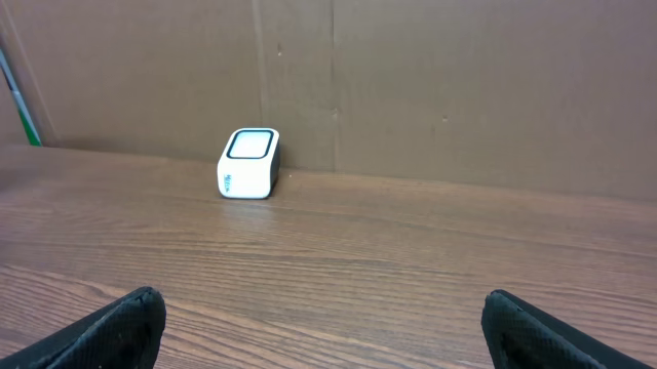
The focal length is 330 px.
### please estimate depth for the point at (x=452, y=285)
The camera is 36.3 centimeters from the point at (x=452, y=285).

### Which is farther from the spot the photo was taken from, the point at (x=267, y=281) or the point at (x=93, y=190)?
The point at (x=93, y=190) is the farther one.

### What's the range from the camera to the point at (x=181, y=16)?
The point at (x=181, y=16) sits about 62.5 centimeters away.

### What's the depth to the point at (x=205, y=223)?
It's 49.0 centimeters away.

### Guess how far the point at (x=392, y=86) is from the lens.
About 56.5 centimeters.

